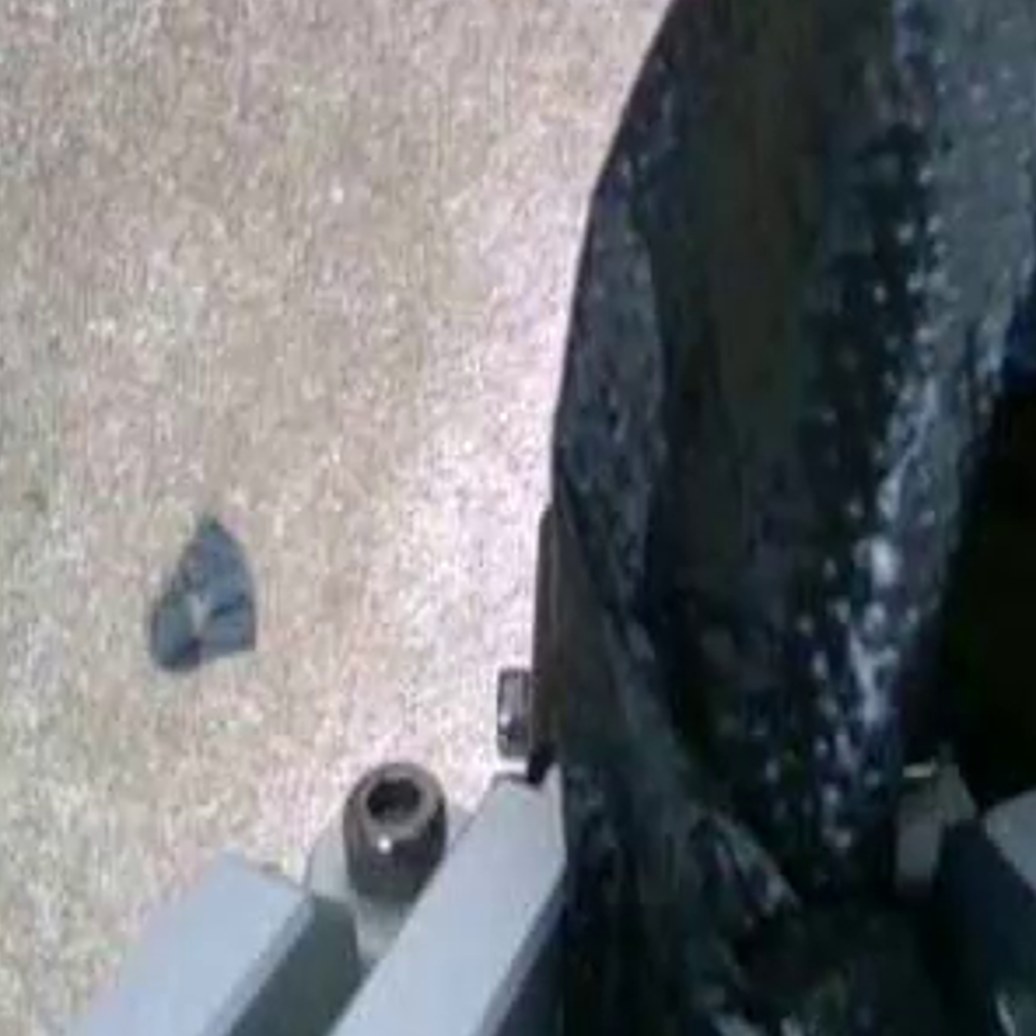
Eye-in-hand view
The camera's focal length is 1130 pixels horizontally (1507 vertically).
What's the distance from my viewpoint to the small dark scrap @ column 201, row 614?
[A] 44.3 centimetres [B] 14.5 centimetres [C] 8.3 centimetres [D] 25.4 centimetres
A
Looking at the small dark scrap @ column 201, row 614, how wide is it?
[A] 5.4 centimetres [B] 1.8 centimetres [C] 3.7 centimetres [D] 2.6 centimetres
C
